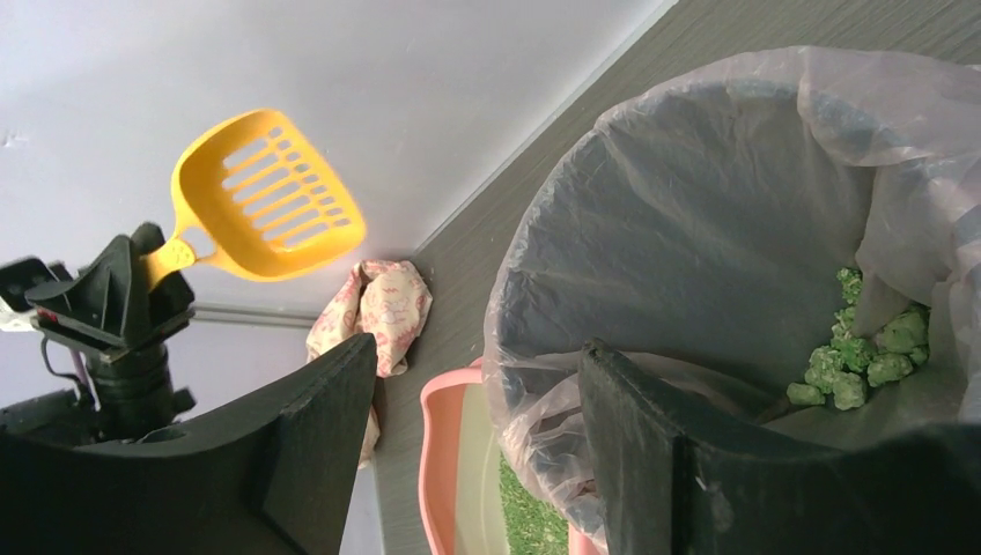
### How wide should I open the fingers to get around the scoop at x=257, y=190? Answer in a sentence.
For the scoop at x=257, y=190, the width is 9.9 cm.

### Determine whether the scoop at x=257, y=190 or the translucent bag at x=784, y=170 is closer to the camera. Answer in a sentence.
Of the scoop at x=257, y=190 and the translucent bag at x=784, y=170, the one in front from the camera's view is the translucent bag.

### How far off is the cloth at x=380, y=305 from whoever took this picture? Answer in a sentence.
The camera is separated from the cloth at x=380, y=305 by 83.2 cm.

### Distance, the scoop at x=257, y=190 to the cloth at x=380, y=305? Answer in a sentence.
The 3D distance between the scoop at x=257, y=190 and the cloth at x=380, y=305 comes to 51.6 cm.

